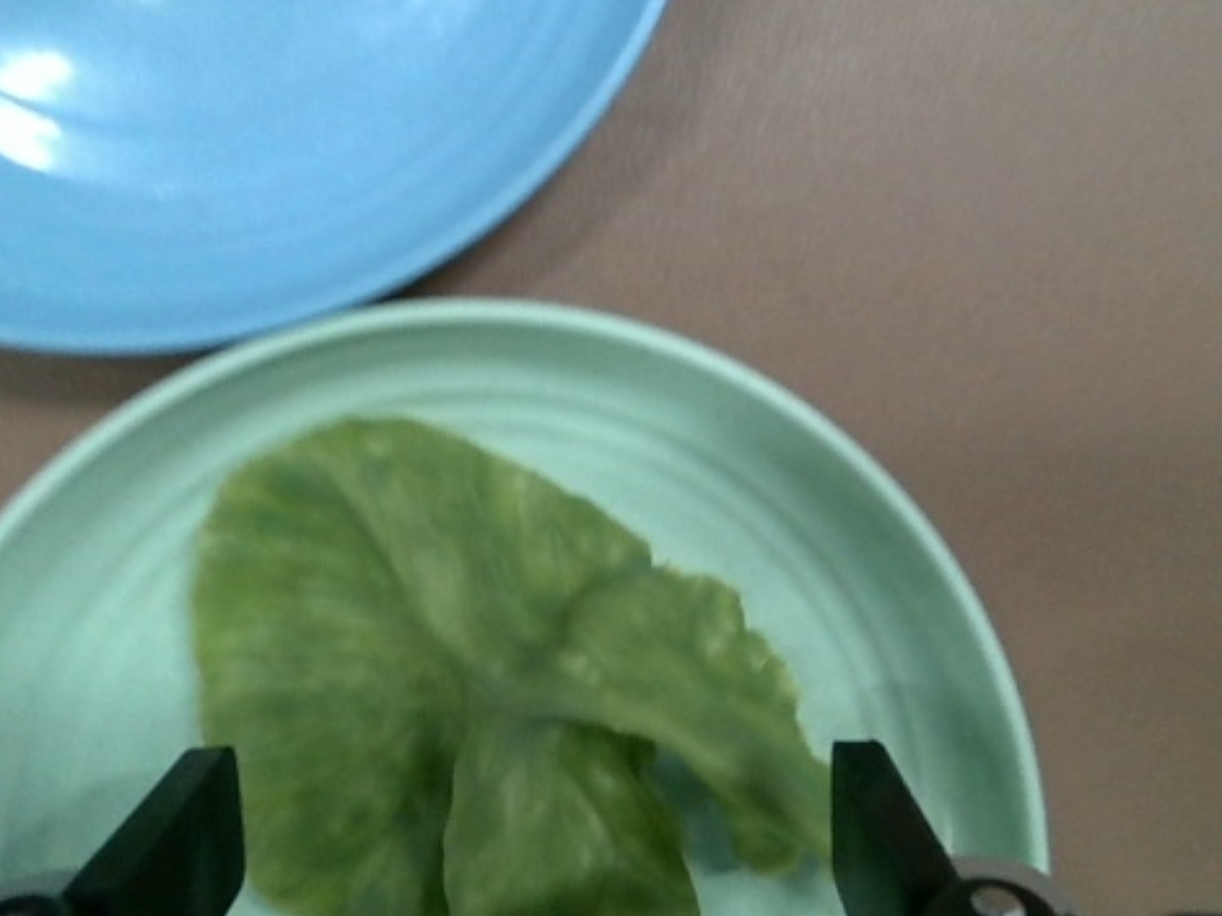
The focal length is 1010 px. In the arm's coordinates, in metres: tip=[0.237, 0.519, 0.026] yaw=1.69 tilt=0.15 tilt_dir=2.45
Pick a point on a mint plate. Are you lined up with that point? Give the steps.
Mint plate: pixel (55, 624)
Spot straight below the gripper: (539, 758)
Gap right in the picture: about -0.082 m
Gap up in the picture: about 0.022 m
Picture right, in the arm's axes = (cos(yaw), sin(yaw)) = (cos(1.69), sin(1.69)) = (-0.119, 0.993)
Picture up, in the arm's axes = (-sin(yaw), cos(yaw)) = (-0.993, -0.119)
Move = gap right * picture right + gap up * picture up = -0.082 * (-0.119, 0.993) + 0.022 * (-0.993, -0.119) = (-0.012, -0.084) m
New position = tip + move = (0.237, 0.519) + (-0.012, -0.084) = (0.225, 0.435) m
Length of the move = sqrt((-0.012)^2 + (-0.084)^2) = 0.085 m
Lined up (within 0.02 m)? 0.085 >= 0.02, so no
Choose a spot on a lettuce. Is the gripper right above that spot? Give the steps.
Lettuce: pixel (470, 675)
Spot straight below the gripper: (539, 758)
Gap right in the picture: about -0.012 m
Gap up in the picture: about 0.012 m
Picture right, in the arm's axes = (cos(yaw), sin(yaw)) = (cos(1.69), sin(1.69)) = (-0.119, 0.993)
Picture up, in the arm's axes = (-sin(yaw), cos(yaw)) = (-0.993, -0.119)
Move = gap right * picture right + gap up * picture up = -0.012 * (-0.119, 0.993) + 0.012 * (-0.993, -0.119) = (-0.010, -0.013) m
New position = tip + move = (0.237, 0.519) + (-0.010, -0.013) = (0.227, 0.506) m
Length of the move = sqrt((-0.010)^2 + (-0.013)^2) = 0.016 m
Lined up (within 0.02 m)? 0.016 < 0.02, so yes
